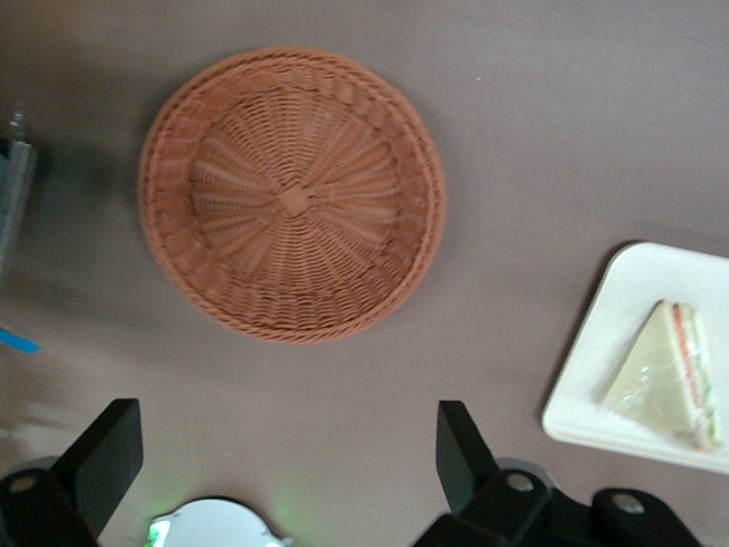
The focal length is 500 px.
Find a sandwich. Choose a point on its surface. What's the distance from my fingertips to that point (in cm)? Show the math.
Where the fingertips would meet: at (293, 407), depth ≈ 16.3 cm
Sandwich: at (671, 376), depth ≈ 58.3 cm
Forward = object depth - fingertip depth = 58.3 - 16.3 = 42.0 cm
Right of the fingertips ≈ 41.0 cm
Down from the fingertips ≈ 10.0 cm
Total distance = sqrt(forward^2 + right^2 + down^2) = sqrt(42.0^2 + 41.0^2 + 10.0^2) = 59.5 cm
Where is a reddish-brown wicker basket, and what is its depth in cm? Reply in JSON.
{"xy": [291, 195], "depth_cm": 51.4}
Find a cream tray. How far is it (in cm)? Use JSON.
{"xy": [638, 305], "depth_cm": 55.4}
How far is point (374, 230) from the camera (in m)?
0.525
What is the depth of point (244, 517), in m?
0.674
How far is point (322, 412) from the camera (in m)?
0.634
